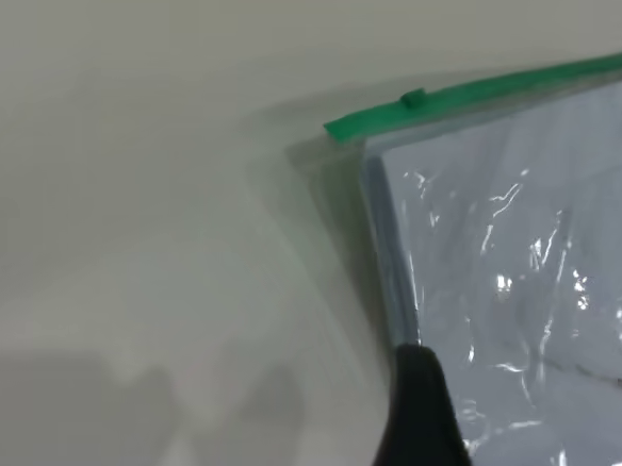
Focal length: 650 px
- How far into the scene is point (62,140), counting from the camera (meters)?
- approx. 0.247 m
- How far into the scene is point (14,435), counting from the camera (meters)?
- approx. 0.215 m
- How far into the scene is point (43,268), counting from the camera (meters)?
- approx. 0.232 m
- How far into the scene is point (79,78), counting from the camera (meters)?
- approx. 0.256 m
